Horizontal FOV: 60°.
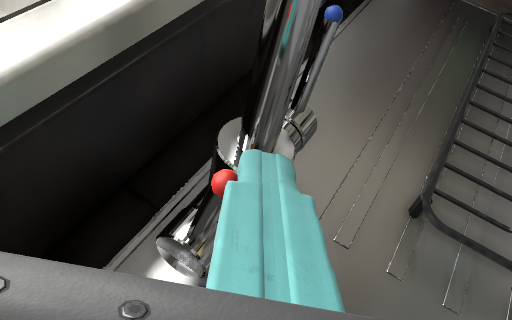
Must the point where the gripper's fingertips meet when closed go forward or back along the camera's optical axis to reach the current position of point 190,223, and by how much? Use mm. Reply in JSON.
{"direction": "forward", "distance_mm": 39}

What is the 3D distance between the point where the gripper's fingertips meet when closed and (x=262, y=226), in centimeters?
6.6

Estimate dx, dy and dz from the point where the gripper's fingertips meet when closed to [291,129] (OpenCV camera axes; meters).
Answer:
(0.020, -0.027, 0.100)

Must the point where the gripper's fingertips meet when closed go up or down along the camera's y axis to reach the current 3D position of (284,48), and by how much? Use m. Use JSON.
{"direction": "up", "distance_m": 0.055}

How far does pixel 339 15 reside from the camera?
0.25 meters

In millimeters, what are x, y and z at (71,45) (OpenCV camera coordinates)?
(-74, -46, 179)

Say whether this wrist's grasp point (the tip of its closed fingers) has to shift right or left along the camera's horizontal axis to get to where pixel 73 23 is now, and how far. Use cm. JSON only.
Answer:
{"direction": "left", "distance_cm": 7.8}

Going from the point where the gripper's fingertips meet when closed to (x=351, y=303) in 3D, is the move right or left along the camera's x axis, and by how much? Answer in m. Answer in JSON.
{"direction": "right", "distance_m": 0.057}

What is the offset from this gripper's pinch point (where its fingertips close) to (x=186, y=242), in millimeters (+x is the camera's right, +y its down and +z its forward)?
(-36, 32, 31)

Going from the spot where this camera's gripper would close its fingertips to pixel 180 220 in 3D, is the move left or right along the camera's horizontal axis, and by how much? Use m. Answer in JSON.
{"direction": "left", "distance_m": 0.041}

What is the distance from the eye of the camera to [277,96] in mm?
209

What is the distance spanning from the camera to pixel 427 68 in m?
0.47

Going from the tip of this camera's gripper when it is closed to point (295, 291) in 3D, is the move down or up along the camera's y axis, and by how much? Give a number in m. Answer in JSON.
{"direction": "down", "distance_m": 0.021}

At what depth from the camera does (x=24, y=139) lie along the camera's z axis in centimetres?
20.3

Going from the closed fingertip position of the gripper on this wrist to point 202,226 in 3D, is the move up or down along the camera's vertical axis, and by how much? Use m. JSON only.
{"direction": "down", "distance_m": 0.021}

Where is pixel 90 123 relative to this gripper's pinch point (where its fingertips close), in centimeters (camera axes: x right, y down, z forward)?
(-9.2, -2.7, 5.5)

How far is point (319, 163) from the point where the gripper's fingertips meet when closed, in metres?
0.17

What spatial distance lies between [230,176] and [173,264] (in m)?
0.10
